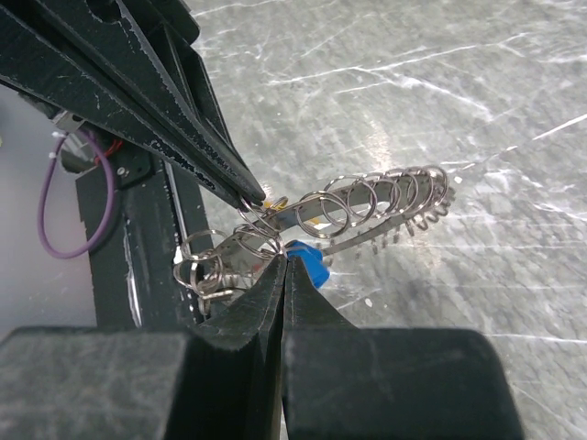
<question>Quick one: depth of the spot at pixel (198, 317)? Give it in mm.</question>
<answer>372</answer>
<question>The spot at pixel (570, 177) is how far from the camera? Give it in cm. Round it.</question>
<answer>31</answer>
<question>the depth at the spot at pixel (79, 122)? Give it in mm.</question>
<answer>165</answer>
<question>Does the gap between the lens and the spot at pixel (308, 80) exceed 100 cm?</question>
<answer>no</answer>
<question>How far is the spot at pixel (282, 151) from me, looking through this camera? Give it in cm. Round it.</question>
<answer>40</answer>
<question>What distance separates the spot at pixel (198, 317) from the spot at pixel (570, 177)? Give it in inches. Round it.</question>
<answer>15</answer>
